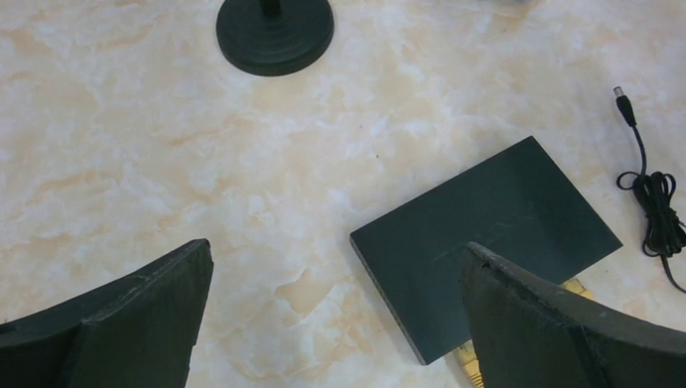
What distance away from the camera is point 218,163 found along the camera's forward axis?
0.35m

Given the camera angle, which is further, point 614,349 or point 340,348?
point 340,348

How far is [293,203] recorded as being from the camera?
338mm

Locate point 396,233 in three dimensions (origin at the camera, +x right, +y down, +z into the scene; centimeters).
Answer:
(3.7, 2.8, 30.0)

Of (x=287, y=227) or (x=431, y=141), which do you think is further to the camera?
(x=431, y=141)

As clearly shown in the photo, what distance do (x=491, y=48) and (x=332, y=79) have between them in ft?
0.48

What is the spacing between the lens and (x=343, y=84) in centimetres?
37.9

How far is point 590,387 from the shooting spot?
0.07 m

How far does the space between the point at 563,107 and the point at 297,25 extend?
0.24 m

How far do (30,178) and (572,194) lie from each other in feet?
1.41

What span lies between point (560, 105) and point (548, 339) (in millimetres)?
328

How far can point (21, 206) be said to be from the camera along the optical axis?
342 mm

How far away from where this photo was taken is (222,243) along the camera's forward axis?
327 millimetres

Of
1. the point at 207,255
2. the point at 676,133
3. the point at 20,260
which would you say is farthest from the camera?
the point at 676,133

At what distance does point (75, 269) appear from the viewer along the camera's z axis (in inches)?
12.68

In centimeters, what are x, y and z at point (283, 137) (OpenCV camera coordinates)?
(-5.0, -4.8, 36.0)

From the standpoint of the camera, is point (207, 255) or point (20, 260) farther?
point (20, 260)

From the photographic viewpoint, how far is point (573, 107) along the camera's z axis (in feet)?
1.19

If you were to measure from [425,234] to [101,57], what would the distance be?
34.2 centimetres

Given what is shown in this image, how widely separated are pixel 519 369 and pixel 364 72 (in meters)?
0.32

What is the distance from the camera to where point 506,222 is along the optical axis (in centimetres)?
30.1

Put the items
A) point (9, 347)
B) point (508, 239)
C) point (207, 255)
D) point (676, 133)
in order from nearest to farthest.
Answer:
point (9, 347) → point (207, 255) → point (508, 239) → point (676, 133)

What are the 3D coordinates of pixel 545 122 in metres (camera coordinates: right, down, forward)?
(0.168, -0.059, 0.359)
